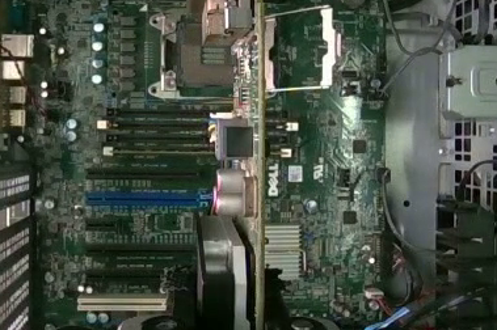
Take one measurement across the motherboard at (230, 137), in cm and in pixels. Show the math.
True size ≈ 29.4 cm
Opposite edges: (19, 141), (383, 135)
Size in pixels = √((383 - 19)² + (141 - 135)²) = 364 px
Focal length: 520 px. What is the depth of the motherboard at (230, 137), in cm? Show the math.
Depth = focal length × true size / size in pixels = 520 × 29.4 / 364 = 42.0 cm
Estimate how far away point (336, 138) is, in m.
0.421
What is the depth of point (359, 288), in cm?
42.1
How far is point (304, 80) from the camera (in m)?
0.420
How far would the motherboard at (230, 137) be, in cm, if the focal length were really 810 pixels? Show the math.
Depth = focal length × true size / size in pixels = 810 × 29.4 / 364 = 65.4 cm
